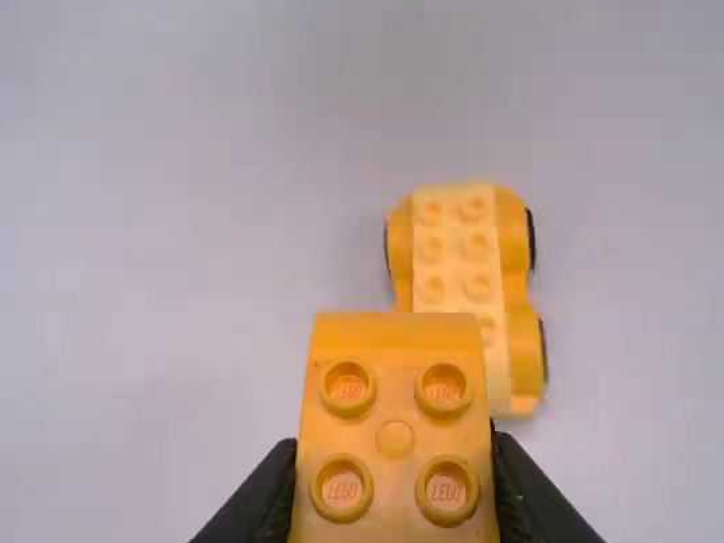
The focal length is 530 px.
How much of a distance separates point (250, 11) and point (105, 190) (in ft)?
0.489

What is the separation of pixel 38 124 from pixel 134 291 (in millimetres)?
157

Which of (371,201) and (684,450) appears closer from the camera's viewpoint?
(684,450)

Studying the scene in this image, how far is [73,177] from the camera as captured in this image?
1.023ft

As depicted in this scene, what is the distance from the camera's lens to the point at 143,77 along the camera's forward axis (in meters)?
0.338

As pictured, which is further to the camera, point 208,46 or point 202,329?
point 208,46

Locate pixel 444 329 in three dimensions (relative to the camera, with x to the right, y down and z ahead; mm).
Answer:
(15, 11, 97)

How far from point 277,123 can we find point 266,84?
3.3cm

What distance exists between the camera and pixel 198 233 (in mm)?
272

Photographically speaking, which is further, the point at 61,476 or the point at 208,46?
the point at 208,46

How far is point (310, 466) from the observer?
0.274ft

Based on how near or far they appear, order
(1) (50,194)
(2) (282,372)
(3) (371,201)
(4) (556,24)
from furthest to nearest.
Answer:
(1) (50,194), (4) (556,24), (3) (371,201), (2) (282,372)

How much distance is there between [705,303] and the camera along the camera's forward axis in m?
0.200

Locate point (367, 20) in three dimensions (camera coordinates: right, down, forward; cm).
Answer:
(0.3, -15.1, 31.7)

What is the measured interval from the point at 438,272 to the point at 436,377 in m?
0.101

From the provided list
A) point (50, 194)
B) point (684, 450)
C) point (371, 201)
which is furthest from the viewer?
point (50, 194)

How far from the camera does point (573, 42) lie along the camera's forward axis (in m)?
0.275

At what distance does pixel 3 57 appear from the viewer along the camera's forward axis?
0.383 m

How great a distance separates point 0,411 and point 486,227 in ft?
0.773

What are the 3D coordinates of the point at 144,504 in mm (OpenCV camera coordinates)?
(-87, 94, 216)

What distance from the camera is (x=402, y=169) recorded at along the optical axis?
261 mm

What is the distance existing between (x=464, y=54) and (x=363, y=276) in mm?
143

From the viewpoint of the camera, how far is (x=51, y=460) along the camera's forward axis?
0.769 ft
